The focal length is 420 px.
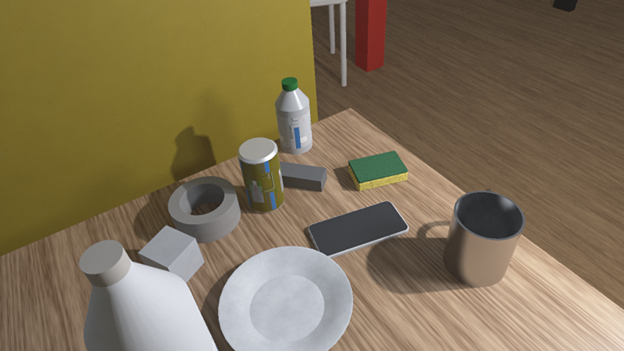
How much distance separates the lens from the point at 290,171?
2.575 feet

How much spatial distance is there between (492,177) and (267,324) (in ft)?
4.33

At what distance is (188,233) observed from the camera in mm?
695

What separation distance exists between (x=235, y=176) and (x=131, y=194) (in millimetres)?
317

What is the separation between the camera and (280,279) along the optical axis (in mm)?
640

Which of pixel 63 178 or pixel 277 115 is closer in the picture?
pixel 277 115

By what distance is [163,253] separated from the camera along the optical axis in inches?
24.47

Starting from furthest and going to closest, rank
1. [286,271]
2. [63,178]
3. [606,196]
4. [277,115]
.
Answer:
[606,196], [63,178], [277,115], [286,271]

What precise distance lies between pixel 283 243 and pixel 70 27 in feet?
1.72

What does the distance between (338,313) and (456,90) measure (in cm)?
180.3

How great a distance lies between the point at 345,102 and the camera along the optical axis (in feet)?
6.93

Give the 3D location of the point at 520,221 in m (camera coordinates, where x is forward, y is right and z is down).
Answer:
(0.574, 0.282, 0.063)

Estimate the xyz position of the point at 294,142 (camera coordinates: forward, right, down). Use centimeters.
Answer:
(84.3, -3.4, -6.6)

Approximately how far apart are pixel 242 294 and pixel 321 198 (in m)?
0.23

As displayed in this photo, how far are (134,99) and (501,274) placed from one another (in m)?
0.75

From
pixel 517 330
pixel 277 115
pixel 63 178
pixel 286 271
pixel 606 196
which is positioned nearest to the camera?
pixel 517 330

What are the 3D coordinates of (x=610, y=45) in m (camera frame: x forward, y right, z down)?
(2.361, 1.661, -0.723)

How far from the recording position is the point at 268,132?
1108mm

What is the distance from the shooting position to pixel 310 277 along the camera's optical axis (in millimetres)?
637

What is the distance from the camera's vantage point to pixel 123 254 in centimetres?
30.4

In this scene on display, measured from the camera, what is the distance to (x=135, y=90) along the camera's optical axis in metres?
0.86

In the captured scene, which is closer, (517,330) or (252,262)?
(517,330)

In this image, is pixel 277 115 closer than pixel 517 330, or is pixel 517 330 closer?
pixel 517 330
